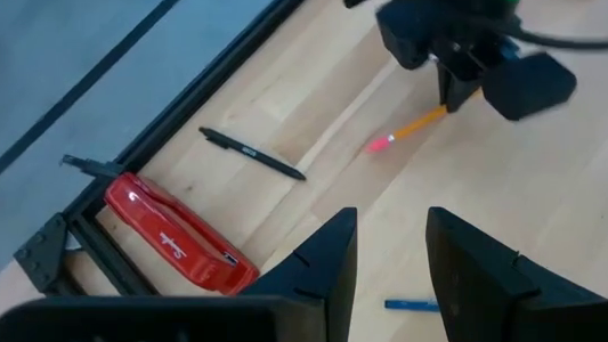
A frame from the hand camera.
[request] left or right of the gripper, the black pen at 216,138?
[reply] Left.
[request] From the fingertips, how far forward (along the gripper axis) is the black pen at 216,138?
[reply] 31.5 cm.
